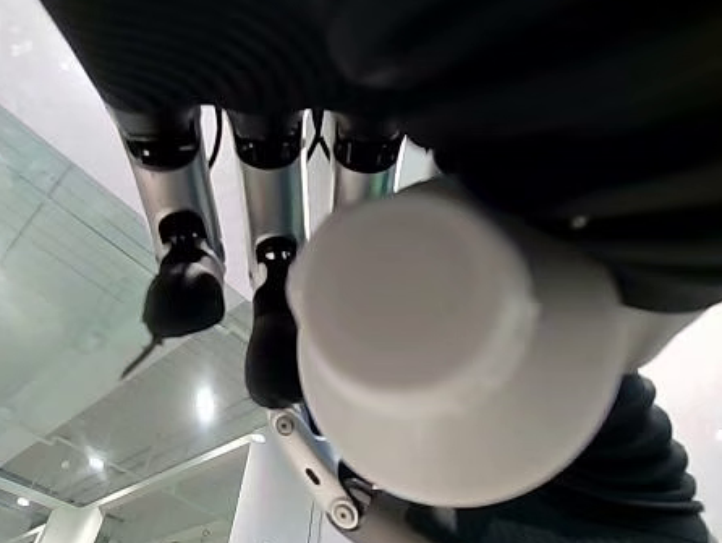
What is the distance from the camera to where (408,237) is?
0.261 ft

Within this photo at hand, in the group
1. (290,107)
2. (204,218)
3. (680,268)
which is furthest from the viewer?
(204,218)

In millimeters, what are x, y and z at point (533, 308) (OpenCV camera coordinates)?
(24, 6, 73)

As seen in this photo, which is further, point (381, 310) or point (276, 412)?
point (276, 412)

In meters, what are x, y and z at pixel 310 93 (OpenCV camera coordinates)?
(-0.008, -0.027, 0.080)

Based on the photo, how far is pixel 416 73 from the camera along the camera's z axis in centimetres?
6.6

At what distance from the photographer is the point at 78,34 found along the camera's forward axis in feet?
0.220

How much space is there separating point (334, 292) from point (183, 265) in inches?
1.73

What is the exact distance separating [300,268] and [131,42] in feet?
0.130

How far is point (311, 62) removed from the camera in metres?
0.074

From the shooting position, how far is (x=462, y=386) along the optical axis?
0.077 meters

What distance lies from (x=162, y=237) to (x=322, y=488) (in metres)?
0.078

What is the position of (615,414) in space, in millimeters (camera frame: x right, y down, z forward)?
(63, 36, 127)

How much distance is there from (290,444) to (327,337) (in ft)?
0.224

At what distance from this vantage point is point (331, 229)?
3.40 inches

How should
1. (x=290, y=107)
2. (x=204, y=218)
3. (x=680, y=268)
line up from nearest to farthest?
(x=680, y=268), (x=290, y=107), (x=204, y=218)

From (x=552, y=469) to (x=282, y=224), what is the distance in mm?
88

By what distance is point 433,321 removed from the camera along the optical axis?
0.078 m

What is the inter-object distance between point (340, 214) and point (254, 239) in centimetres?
5.6

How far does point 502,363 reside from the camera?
0.075 m

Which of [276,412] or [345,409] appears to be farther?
[276,412]

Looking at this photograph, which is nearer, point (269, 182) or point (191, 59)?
point (191, 59)

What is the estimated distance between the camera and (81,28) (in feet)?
0.216
